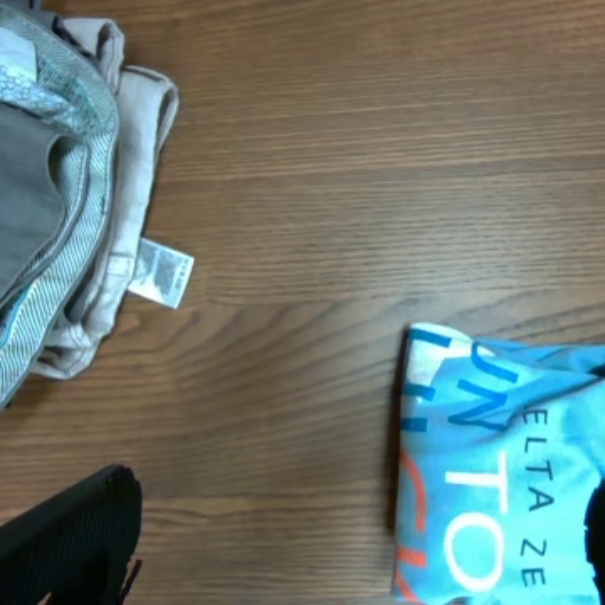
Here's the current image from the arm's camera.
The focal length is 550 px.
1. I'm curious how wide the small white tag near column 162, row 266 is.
~3.4 cm
